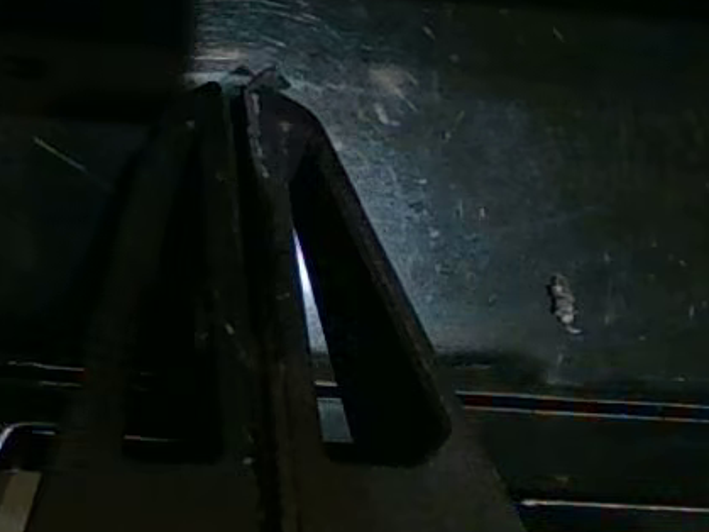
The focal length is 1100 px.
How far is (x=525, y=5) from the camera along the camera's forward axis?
14.6 centimetres

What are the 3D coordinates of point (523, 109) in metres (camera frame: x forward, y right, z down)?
(0.147, 0.021, -0.020)

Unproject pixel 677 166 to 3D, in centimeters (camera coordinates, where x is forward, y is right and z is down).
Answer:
(15.3, 4.1, -1.3)

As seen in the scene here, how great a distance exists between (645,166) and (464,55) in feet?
0.09

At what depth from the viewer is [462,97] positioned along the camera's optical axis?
0.14 m

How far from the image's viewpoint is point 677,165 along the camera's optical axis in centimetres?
15.3

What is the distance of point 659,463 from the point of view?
12.6cm

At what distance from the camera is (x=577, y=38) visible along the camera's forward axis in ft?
0.48

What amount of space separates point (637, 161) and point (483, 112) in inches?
0.84

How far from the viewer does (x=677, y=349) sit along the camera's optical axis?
15.5 centimetres

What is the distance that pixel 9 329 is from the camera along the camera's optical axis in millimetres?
136

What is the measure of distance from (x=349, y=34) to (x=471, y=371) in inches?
1.82

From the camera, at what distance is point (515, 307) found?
0.492 feet

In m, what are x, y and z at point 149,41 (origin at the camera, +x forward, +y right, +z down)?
(0.135, -0.026, -0.028)

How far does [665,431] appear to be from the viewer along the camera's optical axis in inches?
5.27
